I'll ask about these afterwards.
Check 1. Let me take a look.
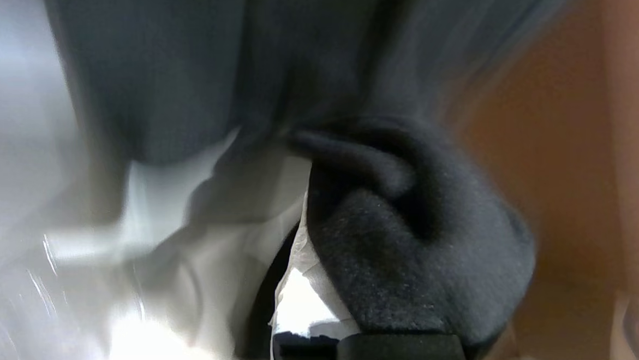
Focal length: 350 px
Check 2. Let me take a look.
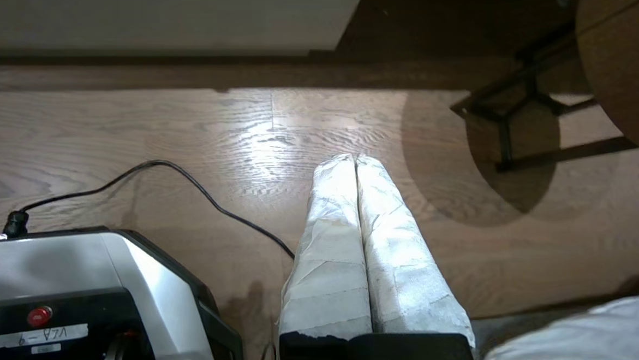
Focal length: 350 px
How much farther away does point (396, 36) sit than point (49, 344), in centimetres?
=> around 41.9 cm
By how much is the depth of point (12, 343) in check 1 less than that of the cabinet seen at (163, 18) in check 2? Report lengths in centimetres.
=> 40.3 cm
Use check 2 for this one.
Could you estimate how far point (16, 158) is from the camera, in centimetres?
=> around 77.9 cm
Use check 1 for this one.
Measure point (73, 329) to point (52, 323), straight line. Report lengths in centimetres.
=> around 1.5 cm
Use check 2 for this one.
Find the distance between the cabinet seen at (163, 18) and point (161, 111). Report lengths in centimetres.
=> around 24.6 cm
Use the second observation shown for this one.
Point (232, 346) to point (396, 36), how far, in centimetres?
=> around 85.3 cm
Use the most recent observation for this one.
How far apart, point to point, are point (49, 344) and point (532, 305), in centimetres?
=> around 112.2 cm
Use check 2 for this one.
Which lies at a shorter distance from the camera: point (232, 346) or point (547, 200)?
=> point (232, 346)
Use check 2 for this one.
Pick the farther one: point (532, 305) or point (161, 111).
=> point (532, 305)
